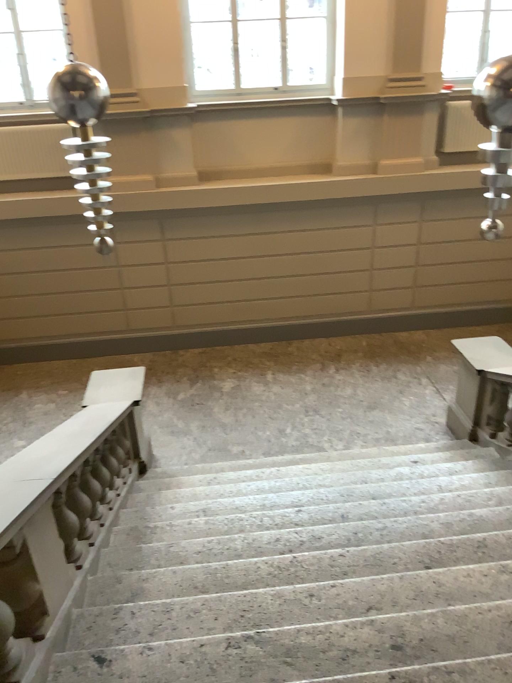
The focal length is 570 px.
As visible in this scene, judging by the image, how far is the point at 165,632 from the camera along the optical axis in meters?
2.53

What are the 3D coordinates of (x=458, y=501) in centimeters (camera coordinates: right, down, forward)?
(139, 114, 386)

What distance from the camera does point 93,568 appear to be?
326 centimetres

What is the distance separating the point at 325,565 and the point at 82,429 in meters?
1.66

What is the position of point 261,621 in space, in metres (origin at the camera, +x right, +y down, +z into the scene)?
(0.03, 1.30, 2.56)

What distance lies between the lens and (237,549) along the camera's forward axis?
3387 millimetres

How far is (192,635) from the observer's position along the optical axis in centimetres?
249

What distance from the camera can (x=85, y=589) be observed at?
3.00 metres

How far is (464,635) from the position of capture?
7.80ft

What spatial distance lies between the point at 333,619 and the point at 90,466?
1.73 metres

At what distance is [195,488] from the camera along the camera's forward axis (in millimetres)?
4559

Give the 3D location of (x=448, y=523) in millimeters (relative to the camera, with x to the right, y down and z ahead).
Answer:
(1197, 1170, 3514)

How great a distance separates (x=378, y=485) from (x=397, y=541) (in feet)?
3.41

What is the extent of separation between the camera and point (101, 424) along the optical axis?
3.70 m

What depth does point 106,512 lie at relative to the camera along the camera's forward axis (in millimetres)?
3930
